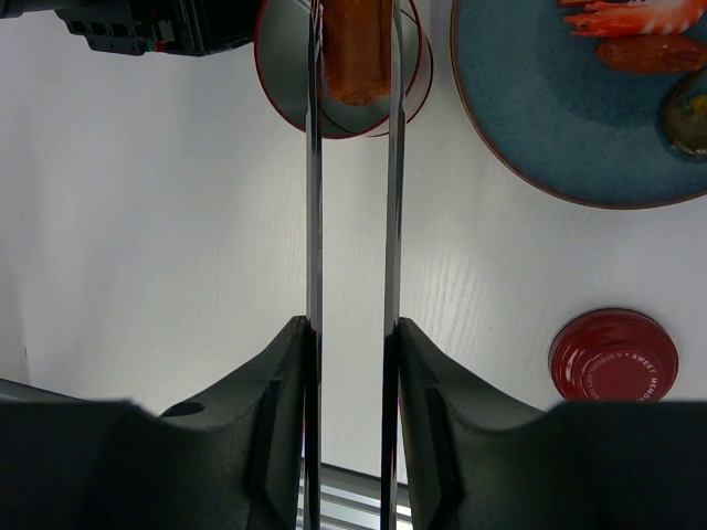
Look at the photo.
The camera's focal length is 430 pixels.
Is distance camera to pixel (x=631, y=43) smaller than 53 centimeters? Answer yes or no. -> Yes
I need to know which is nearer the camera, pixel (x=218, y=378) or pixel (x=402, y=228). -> Pixel (x=402, y=228)
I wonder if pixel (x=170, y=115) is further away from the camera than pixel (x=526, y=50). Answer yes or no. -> Yes
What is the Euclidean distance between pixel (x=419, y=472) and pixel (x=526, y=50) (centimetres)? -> 26.3 centimeters
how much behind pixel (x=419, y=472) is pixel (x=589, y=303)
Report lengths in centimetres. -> 21.8 centimeters
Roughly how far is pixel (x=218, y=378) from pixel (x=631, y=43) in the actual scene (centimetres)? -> 40.8 centimeters
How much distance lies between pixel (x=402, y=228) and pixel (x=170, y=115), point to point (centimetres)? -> 20.4 centimeters
